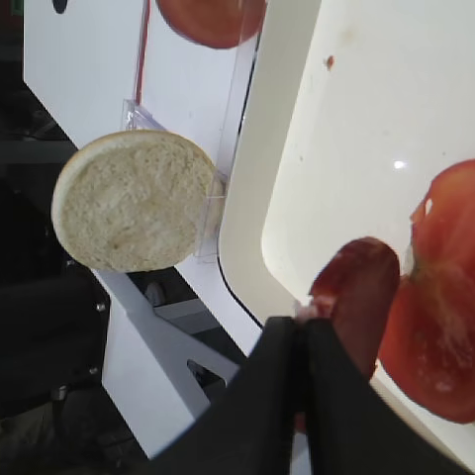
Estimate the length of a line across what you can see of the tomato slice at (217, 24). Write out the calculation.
Actual size ~ 4.3 cm
Endpoints: (169, 24), (261, 24)
Size in pixels = 261 - 169 = 92 px
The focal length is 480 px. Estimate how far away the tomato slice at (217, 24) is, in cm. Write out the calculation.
Depth = focal length * actual size / size in pixels = 480 * 4.3 / 92 = 22.4 cm
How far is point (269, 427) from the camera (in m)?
0.073
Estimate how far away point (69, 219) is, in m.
0.260
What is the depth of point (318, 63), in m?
0.232
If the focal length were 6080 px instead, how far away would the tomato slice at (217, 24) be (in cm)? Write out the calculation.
Depth = focal length * actual size / size in pixels = 6080 * 4.3 / 92 = 284.2 cm
